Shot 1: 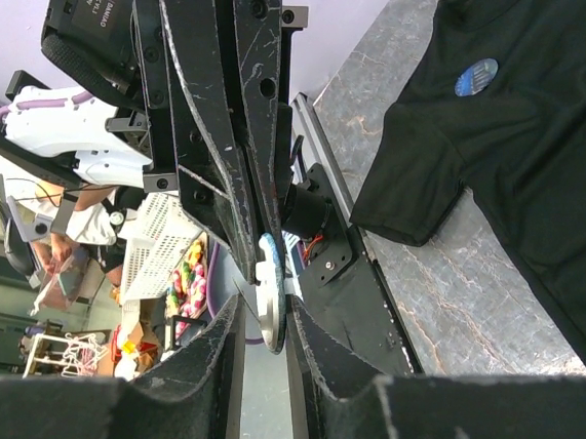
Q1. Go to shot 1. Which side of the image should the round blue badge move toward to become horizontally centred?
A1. Left.

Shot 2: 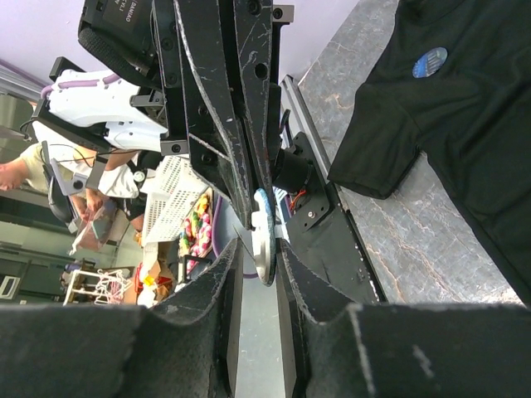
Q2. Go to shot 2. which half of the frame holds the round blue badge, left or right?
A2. Right.

